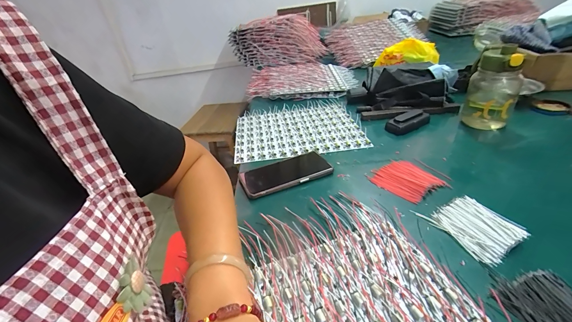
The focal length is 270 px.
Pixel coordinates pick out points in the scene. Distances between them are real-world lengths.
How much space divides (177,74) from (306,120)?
42.46 inches

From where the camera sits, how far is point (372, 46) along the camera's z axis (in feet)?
3.423

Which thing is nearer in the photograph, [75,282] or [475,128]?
[75,282]

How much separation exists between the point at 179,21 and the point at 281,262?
4.577 feet

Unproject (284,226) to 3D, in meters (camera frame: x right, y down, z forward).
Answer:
(-0.002, 0.093, 0.374)

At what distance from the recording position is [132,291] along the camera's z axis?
7.16 inches

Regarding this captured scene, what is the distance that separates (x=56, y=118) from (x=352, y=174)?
416 millimetres

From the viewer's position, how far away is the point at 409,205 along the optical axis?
0.403 meters

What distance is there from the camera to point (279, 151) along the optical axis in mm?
566

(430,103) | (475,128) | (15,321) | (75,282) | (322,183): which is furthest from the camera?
(430,103)

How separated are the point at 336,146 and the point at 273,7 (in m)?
1.029

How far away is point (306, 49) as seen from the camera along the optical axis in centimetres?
119.2

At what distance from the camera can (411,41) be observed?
81.1cm

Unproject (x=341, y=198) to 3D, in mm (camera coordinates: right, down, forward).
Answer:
(90, 61, 428)

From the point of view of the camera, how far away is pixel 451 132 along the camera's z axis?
0.586 meters

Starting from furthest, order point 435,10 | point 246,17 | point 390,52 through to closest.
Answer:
point 246,17 > point 435,10 > point 390,52

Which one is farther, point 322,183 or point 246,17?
point 246,17

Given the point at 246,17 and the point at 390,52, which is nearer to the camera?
the point at 390,52

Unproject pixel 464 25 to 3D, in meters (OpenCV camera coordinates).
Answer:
(0.773, -0.587, 1.150)

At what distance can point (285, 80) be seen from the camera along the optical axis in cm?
89.6

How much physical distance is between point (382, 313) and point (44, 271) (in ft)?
0.912

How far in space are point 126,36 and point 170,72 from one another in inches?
9.75

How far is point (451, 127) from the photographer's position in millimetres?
596
